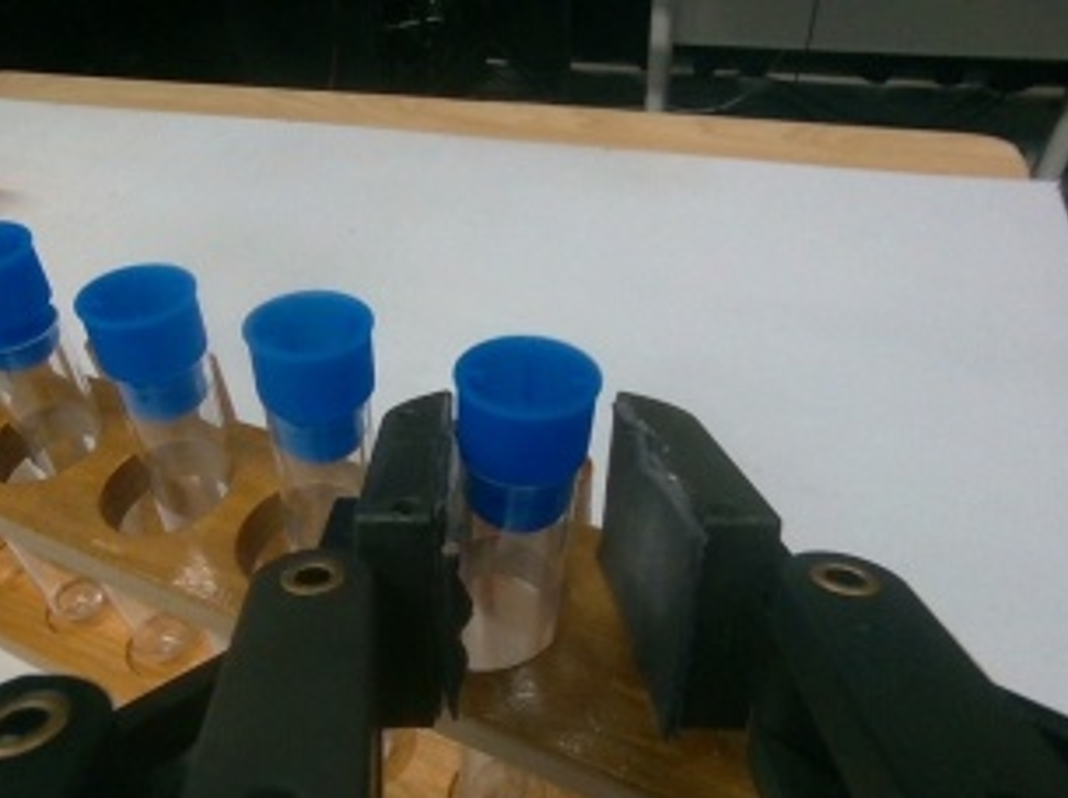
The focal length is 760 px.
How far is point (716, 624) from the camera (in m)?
0.071
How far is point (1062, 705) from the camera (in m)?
0.171
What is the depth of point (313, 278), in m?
0.334
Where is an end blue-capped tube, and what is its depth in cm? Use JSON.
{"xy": [526, 379], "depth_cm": 8.1}
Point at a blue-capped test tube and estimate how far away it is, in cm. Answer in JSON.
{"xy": [306, 330], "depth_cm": 9.7}
